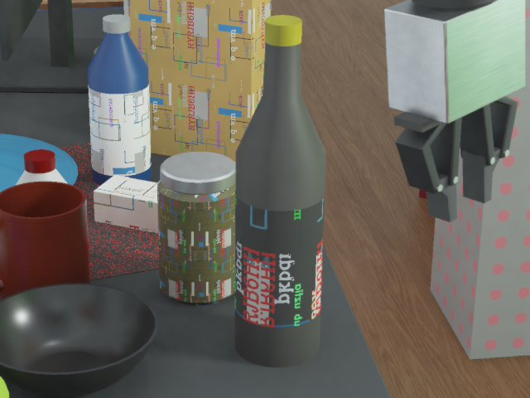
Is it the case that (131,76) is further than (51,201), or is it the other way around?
(131,76)

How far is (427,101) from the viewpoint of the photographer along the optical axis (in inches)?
31.22

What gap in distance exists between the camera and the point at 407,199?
3.35 metres

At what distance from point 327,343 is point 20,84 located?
76.5cm

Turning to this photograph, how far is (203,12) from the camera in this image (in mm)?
1491

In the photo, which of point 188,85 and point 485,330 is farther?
point 485,330

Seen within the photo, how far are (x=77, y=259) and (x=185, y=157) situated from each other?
0.14 meters

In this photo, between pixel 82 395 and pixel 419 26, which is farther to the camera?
pixel 82 395

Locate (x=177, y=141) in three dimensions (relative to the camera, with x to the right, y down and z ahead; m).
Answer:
(-0.104, -0.069, 1.570)

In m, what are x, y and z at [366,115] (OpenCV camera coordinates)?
(0.299, -0.246, 3.890)

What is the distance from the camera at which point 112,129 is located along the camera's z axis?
1.46 m

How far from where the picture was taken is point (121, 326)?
1.17 m

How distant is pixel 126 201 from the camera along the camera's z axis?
1385mm

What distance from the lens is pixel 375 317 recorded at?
2787 mm

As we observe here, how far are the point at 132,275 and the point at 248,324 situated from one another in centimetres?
20.1

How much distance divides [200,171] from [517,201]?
1.40 meters

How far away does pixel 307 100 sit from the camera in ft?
13.13
